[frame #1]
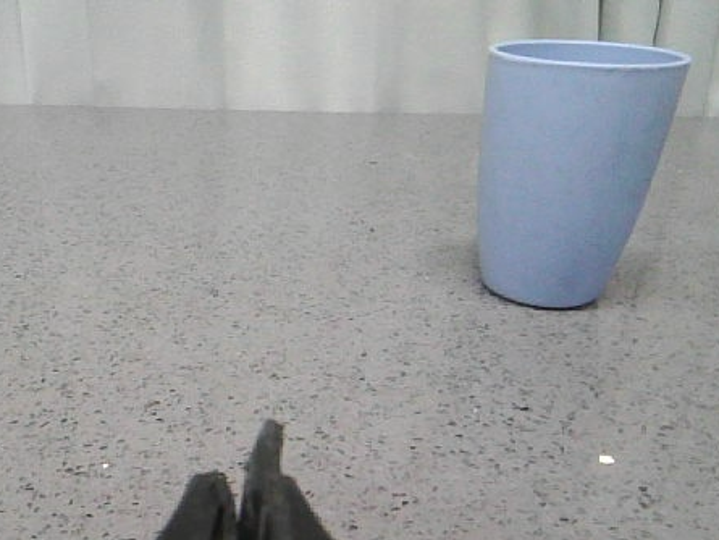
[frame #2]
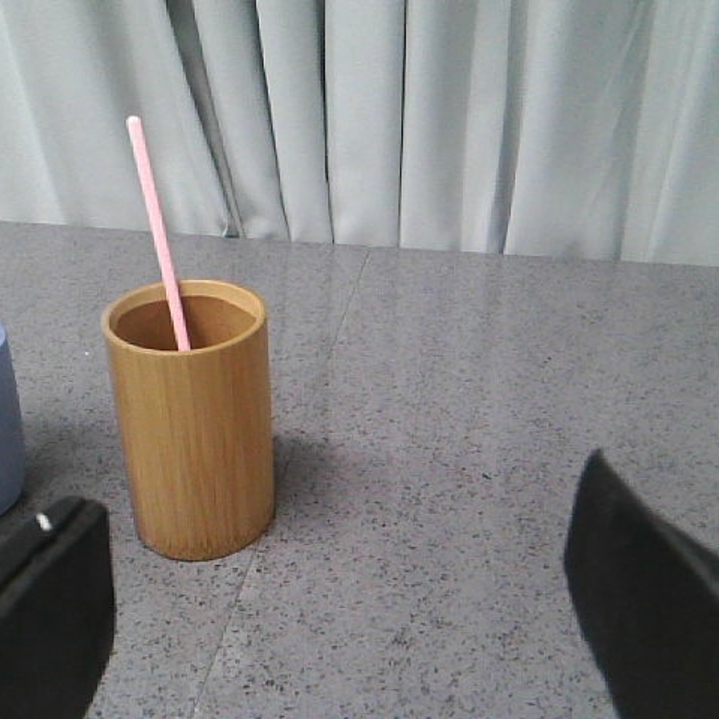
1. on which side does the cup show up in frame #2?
Left.
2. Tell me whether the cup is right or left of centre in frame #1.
Right.
